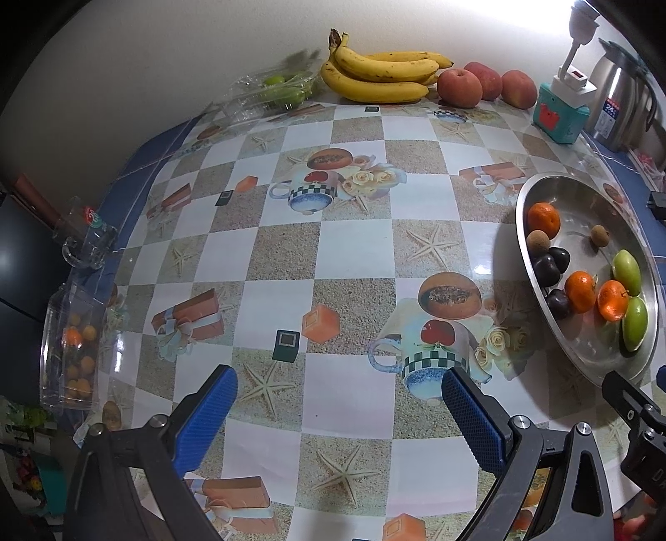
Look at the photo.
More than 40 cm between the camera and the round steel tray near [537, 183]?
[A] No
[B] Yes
A
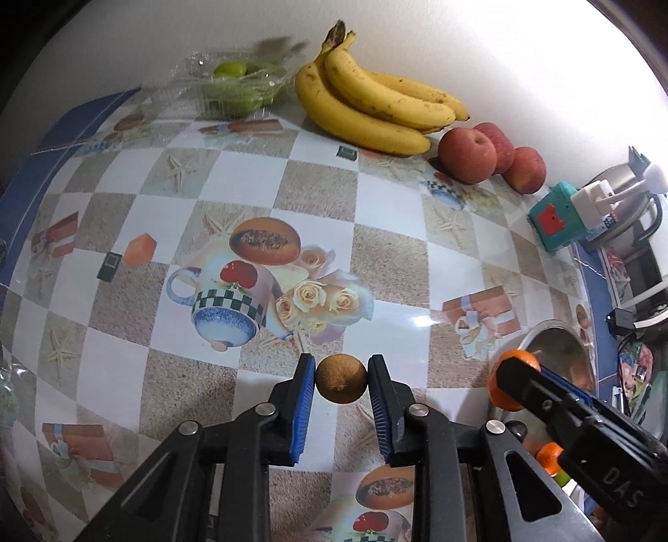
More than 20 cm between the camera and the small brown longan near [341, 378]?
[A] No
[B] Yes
A
